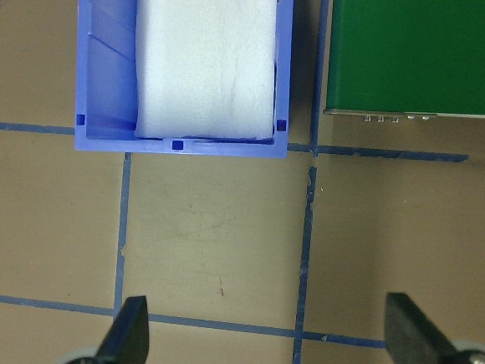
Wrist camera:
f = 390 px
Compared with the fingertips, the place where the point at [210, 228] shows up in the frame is higher.
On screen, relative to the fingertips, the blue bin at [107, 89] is higher.
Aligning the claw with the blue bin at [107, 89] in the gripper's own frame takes 146 mm to the left and 107 mm up.
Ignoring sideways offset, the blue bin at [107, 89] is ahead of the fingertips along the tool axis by 258 mm.
